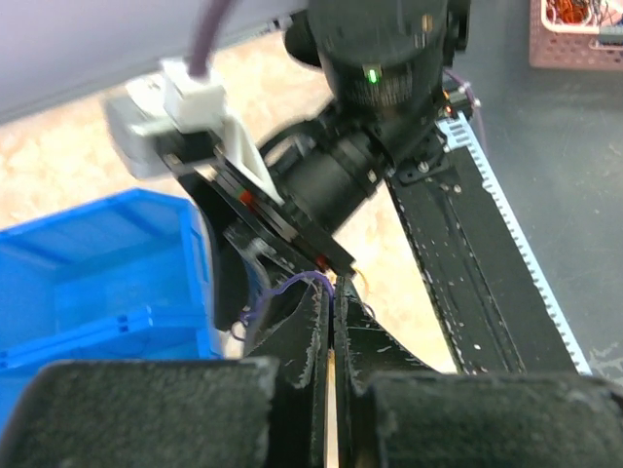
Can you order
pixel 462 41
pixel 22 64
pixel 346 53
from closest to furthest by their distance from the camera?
pixel 346 53 < pixel 462 41 < pixel 22 64

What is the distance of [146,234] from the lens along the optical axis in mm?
575

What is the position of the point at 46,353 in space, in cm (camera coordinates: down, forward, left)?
(12.3, 44.5, 27.3)

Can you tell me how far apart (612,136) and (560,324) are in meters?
0.258

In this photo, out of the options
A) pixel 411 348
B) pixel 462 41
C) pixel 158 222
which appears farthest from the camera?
pixel 158 222

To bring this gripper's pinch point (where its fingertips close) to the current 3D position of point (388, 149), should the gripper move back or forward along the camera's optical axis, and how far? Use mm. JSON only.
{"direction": "forward", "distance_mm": 83}

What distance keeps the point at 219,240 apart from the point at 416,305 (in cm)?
31.5

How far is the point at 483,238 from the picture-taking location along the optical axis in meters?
0.508

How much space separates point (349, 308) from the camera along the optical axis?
0.109 m

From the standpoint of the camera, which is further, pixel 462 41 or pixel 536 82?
pixel 536 82

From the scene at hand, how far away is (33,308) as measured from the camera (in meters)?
0.541

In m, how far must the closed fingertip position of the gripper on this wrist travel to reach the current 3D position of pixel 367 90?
0.089

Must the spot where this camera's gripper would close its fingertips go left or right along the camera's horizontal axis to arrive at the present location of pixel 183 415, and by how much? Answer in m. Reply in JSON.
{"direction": "left", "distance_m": 0.017}

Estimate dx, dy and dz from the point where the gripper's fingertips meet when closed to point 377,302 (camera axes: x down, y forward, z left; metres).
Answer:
(0.065, 0.363, -0.073)

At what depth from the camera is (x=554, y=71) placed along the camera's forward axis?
0.566m

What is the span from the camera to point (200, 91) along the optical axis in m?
0.153

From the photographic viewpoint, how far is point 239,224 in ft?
0.676

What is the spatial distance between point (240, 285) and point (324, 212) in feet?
0.291

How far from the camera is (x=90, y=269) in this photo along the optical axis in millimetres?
594

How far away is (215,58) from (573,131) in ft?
1.778

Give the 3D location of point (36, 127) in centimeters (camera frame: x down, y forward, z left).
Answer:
(-17.4, 70.3, 44.8)

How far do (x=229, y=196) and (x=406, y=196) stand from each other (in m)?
0.378

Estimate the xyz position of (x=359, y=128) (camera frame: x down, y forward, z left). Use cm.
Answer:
(-5.6, 22.4, -2.6)

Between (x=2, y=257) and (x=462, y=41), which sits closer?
(x=462, y=41)

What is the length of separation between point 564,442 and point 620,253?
0.561m

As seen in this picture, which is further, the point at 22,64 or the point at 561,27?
the point at 22,64

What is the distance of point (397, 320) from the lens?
50.2 centimetres
